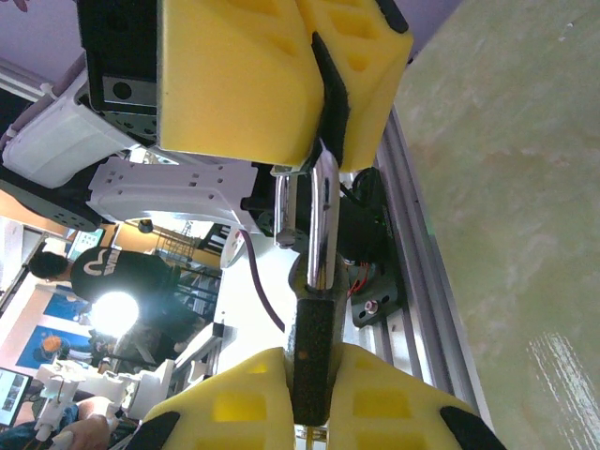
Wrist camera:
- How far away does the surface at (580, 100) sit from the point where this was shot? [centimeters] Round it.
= 26
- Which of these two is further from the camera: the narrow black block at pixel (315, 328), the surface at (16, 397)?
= surface at (16, 397)
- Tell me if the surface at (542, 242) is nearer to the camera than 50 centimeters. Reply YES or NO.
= YES
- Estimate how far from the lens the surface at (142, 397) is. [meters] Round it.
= 0.90
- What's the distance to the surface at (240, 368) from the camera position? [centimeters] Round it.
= 8
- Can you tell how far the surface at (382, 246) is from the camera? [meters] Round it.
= 0.39
